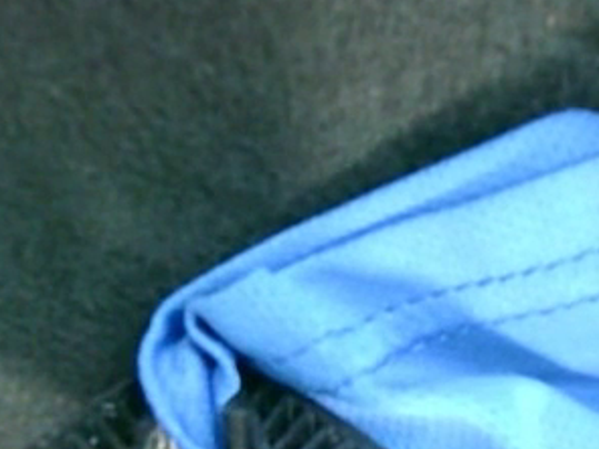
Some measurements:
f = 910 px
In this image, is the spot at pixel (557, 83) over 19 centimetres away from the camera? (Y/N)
N.
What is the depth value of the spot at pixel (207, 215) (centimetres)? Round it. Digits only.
14
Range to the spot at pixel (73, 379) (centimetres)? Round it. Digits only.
15
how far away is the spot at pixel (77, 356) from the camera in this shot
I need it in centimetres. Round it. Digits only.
15
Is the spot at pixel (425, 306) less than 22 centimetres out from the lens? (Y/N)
Y.
